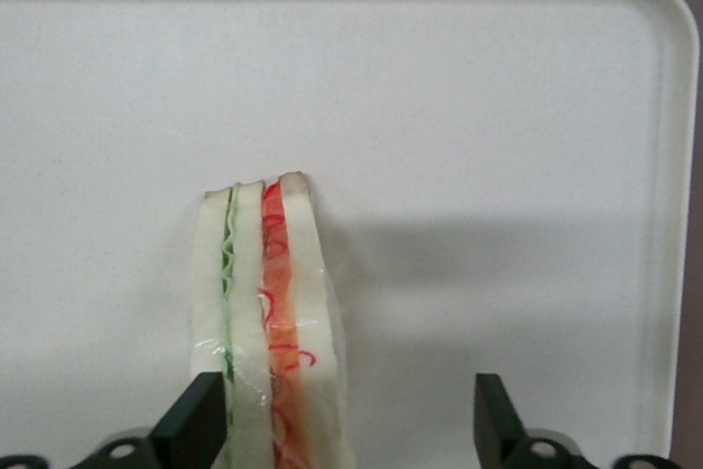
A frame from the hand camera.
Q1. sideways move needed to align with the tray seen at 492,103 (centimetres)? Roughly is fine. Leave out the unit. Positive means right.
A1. 6

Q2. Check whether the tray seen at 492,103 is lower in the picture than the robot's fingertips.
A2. no

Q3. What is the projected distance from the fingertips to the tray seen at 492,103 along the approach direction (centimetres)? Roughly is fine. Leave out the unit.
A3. 9

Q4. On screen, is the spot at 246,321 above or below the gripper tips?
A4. above

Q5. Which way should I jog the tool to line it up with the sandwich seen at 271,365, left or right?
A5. left

